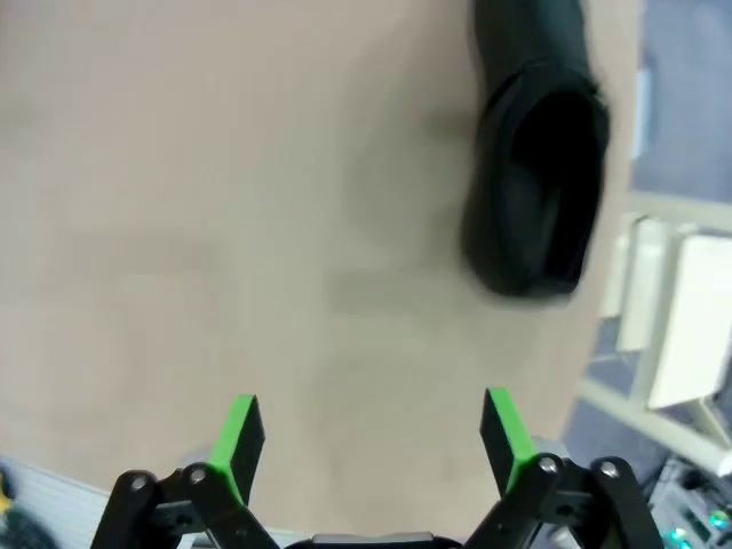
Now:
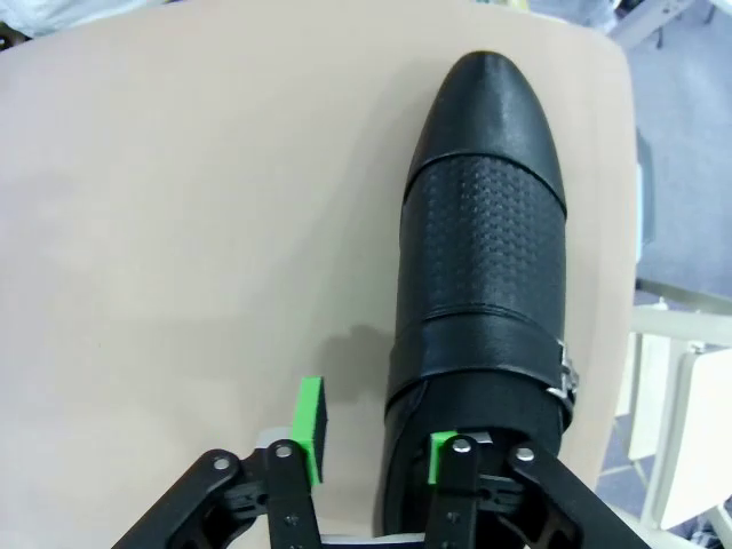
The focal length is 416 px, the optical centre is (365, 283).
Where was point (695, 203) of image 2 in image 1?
[695, 135]
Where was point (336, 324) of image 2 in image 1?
[415, 80]
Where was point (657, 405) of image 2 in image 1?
[647, 299]
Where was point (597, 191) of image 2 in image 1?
[607, 26]
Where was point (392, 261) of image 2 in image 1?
[460, 41]
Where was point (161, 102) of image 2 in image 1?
out of view
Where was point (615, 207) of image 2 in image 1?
[620, 41]
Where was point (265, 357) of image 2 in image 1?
[355, 101]
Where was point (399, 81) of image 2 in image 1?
out of view
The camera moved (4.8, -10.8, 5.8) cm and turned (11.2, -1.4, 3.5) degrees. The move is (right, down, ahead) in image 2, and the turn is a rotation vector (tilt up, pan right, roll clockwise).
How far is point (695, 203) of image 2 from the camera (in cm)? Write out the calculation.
Same point in image 1: (695, 135)
Lens distortion: too large to triangulate
Estimated depth ≈ 106.5 cm
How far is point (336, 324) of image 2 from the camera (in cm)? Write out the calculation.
Same point in image 1: (415, 80)
Lens distortion: too large to triangulate
Estimated depth ≈ 21.8 cm
